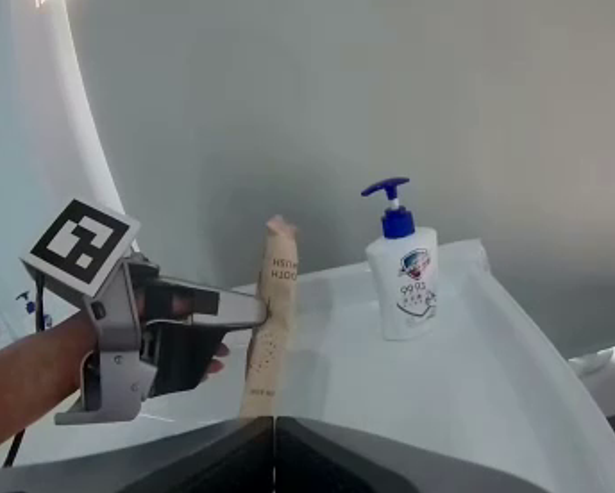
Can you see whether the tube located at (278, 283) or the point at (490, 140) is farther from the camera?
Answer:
Looks like the point at (490, 140).
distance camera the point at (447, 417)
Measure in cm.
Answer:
Estimated at 17.2 cm.
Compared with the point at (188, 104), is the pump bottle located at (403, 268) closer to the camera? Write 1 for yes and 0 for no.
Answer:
1
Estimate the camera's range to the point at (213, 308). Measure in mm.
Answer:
196 mm, roughly.
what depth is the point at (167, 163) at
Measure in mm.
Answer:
Around 568 mm.
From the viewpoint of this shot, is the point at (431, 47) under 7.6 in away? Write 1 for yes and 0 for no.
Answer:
0
